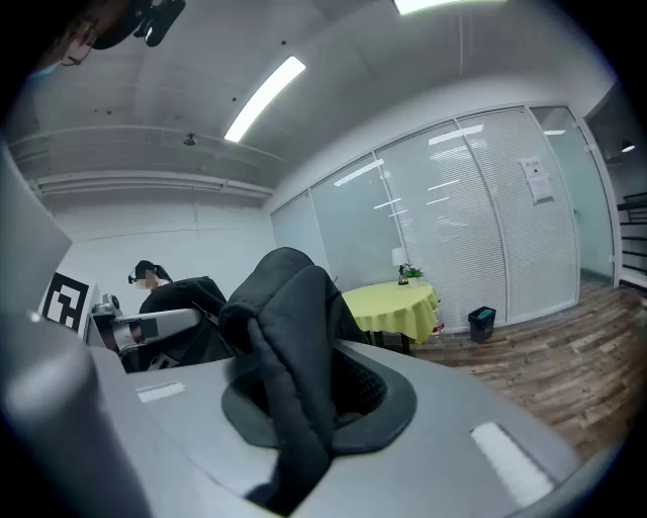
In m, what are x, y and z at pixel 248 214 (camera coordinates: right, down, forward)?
(-1.548, -0.919, 2.845)

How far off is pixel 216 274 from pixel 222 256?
33.0 cm

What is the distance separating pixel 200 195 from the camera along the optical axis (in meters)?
2.176

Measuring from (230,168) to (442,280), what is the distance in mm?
3833

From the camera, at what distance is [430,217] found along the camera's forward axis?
4.808ft

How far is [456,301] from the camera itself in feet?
4.506

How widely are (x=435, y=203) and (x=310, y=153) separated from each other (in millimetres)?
2034

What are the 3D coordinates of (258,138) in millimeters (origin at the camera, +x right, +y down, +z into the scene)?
(-1195, -2208, 2197)

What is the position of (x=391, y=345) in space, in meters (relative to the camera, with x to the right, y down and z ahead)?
(0.822, 1.042, 1.637)

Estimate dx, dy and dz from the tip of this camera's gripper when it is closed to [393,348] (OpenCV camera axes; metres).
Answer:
(0.817, 0.981, 1.446)

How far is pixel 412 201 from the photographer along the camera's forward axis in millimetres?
1548

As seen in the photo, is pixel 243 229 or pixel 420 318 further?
pixel 243 229

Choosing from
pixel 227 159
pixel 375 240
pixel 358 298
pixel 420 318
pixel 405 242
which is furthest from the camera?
pixel 227 159

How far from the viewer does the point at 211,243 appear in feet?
7.276

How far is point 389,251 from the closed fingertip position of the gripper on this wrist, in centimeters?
185.7

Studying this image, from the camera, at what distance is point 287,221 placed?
2.714 m

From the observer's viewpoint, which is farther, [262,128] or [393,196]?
[262,128]

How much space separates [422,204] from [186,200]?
3501mm

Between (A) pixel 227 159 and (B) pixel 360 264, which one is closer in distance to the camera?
(B) pixel 360 264

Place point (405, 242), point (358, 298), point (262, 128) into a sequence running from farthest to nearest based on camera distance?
point (262, 128) → point (405, 242) → point (358, 298)

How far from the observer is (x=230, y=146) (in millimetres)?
2026

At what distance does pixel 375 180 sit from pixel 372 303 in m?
1.498

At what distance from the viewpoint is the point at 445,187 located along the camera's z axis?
1321 mm

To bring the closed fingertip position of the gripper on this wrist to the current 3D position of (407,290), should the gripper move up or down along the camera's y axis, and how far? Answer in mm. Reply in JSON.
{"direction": "down", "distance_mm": 215}

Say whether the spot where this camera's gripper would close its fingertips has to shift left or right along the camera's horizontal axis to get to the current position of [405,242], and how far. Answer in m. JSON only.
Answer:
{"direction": "right", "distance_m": 0.957}

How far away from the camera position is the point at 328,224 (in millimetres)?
2235

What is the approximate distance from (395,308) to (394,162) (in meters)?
1.695
